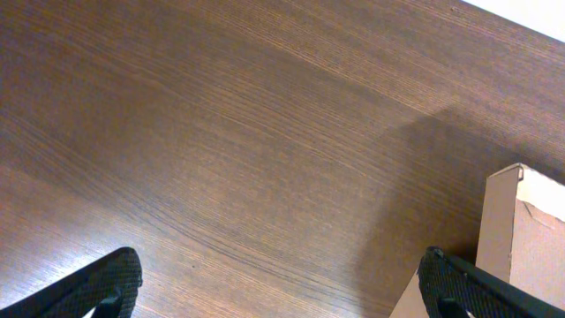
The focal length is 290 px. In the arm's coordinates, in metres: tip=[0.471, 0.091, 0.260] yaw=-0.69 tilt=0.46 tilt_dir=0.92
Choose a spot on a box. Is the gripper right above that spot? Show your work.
Box: at (521, 252)
Spot straight below the gripper: (286, 188)
Offset right in the image: about 0.241 m
Offset up in the image: about -0.056 m
Image right, in the arm's axes = (cos(yaw), sin(yaw)) = (cos(-0.69), sin(-0.69)) = (0.771, -0.637)
Image up, in the arm's axes = (-sin(yaw), cos(yaw)) = (0.637, 0.771)
Move = offset right * image right + offset up * image up = 0.241 * (0.771, -0.637) + (-0.056) * (0.637, 0.771) = (0.150, -0.197) m
Target = tip + move = (0.471, 0.091) + (0.150, -0.197) = (0.621, -0.106) m
Distance to move = sqrt(0.150^2 + (-0.197)^2) = 0.248 m
Lined up (within 0.02 m)? 0.248 >= 0.02, so no
